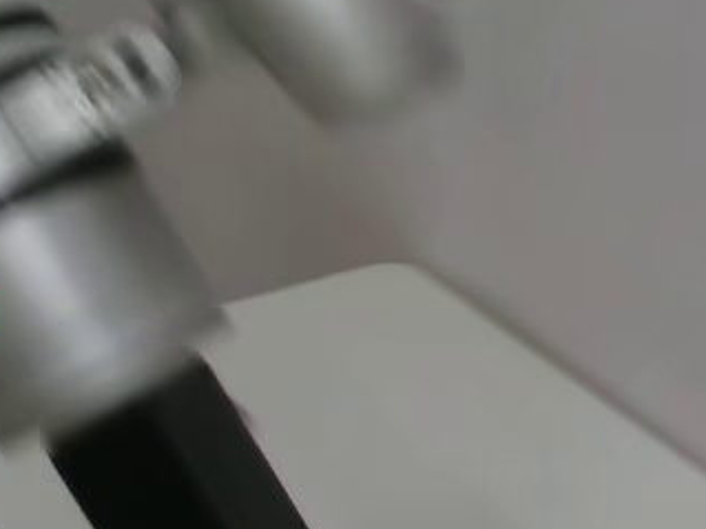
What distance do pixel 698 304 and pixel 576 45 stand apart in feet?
0.451

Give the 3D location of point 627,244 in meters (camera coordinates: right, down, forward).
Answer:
(0.130, -0.010, 0.628)

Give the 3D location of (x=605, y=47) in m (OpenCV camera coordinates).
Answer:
(0.115, -0.100, 0.607)

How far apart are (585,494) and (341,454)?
0.394 ft

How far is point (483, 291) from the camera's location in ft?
2.520

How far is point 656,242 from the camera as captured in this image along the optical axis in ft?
1.986

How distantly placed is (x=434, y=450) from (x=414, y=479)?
0.025m

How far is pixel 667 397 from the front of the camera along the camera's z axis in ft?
2.041

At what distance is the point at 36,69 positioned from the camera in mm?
294

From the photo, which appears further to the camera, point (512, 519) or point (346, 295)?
point (346, 295)

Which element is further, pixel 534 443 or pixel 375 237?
pixel 375 237

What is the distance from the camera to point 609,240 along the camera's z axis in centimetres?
64.1

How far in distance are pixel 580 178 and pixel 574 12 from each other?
0.267 feet

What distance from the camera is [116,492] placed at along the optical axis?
1.035ft

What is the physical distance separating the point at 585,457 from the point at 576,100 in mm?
171

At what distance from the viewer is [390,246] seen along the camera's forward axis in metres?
0.862

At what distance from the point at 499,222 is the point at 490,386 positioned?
0.335 feet

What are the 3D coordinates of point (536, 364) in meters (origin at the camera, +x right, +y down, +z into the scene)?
(0.096, 0.052, 0.697)

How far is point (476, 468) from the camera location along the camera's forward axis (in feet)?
2.005

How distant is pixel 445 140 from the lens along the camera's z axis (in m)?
0.764
